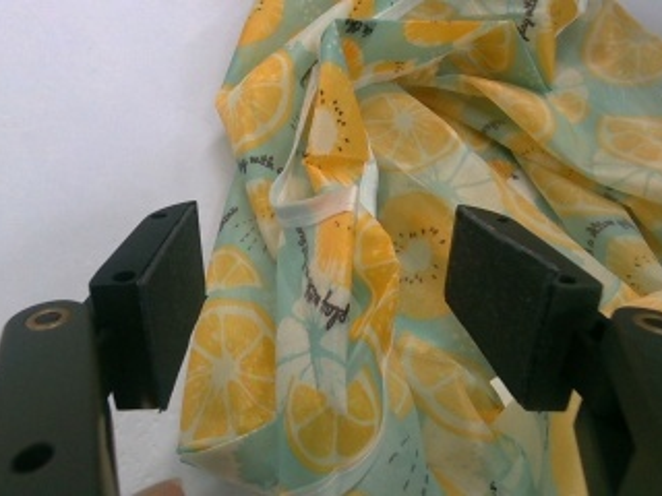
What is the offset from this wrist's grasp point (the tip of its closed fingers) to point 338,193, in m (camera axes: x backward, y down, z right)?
(-0.014, -0.010, 0.006)

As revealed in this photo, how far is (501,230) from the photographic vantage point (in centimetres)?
9.7

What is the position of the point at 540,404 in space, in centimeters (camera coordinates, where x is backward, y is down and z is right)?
(-8.8, 3.0, 4.0)

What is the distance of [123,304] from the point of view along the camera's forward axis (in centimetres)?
7.2

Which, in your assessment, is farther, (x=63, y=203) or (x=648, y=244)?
(x=648, y=244)

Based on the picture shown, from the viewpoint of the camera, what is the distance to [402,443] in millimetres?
107

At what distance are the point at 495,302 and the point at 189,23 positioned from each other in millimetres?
238

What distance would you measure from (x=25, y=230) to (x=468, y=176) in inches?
6.59

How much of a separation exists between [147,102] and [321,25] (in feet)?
0.31

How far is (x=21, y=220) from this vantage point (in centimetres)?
16.7

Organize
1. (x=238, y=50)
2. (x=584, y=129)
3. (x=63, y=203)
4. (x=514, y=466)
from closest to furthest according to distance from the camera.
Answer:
(x=514, y=466) → (x=63, y=203) → (x=238, y=50) → (x=584, y=129)

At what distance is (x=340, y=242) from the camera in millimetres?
110

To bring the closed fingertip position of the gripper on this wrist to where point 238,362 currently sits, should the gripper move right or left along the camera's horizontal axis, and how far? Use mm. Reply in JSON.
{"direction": "left", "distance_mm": 24}

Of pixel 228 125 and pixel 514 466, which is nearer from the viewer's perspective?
pixel 514 466

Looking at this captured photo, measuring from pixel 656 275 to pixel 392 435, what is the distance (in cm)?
13.4

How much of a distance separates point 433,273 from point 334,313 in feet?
0.25

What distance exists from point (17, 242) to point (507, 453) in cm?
18.0

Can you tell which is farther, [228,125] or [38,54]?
[38,54]

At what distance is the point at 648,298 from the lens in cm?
14.5

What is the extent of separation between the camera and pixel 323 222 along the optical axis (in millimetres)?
117

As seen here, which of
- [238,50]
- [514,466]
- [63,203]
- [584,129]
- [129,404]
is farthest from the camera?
[584,129]

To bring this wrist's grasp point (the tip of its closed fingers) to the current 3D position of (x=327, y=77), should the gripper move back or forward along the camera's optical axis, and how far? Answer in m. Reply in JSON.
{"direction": "forward", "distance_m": 0.047}

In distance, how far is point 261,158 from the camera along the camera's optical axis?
0.17m

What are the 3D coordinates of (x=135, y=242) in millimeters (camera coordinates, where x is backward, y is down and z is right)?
(-84, -1, -38)

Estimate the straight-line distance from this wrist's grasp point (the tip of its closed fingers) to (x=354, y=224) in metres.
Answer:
0.01

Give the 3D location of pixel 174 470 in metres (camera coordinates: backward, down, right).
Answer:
(-0.134, 0.068, -0.048)

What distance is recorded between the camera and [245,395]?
128mm
